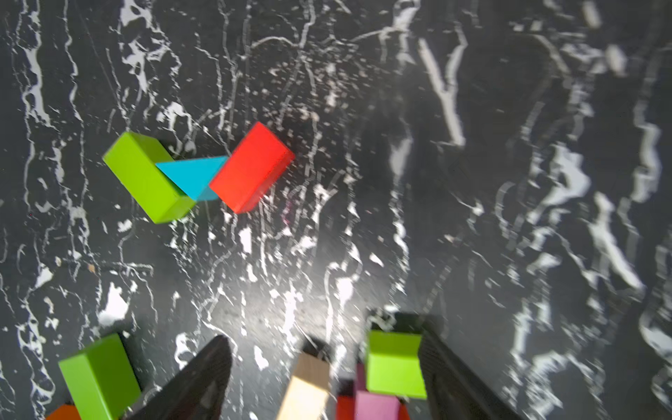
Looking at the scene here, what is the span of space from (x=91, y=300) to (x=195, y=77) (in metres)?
0.22

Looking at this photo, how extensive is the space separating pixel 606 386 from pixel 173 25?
447mm

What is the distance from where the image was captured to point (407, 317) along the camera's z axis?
197 mm

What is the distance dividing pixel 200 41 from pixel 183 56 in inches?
0.71

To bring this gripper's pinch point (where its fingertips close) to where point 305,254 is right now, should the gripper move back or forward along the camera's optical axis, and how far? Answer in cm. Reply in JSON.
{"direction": "forward", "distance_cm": 10.6}

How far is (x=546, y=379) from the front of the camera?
19.1 centimetres

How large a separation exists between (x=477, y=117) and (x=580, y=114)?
0.07 meters

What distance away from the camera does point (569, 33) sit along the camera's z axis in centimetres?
17.2

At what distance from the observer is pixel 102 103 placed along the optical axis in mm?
206

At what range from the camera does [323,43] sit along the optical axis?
0.19m

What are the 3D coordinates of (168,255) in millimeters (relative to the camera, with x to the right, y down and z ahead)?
(-143, 36, 212)

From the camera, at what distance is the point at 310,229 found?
198mm

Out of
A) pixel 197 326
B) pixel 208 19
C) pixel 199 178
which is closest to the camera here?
pixel 199 178

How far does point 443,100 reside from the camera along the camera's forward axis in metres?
0.18

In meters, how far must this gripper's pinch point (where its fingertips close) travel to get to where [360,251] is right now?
0.11

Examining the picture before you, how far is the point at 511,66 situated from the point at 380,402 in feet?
0.83

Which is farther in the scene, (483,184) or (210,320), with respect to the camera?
(210,320)

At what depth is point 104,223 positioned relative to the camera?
21.5 centimetres

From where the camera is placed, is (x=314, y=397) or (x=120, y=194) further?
(x=120, y=194)

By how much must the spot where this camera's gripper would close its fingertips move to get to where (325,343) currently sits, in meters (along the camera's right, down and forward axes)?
(-0.007, 0.056, 0.111)

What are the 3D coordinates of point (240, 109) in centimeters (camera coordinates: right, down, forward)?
(-7.2, -8.0, 19.6)

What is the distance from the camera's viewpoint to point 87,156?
0.694 feet

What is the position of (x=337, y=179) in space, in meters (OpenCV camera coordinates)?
(0.008, -0.025, 0.193)

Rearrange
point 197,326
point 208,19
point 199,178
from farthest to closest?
point 197,326 > point 208,19 > point 199,178

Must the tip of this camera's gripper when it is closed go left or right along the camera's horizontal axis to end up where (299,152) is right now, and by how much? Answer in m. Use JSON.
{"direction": "left", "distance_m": 0.029}

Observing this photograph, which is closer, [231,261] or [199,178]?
[199,178]

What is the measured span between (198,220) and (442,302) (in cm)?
21.7
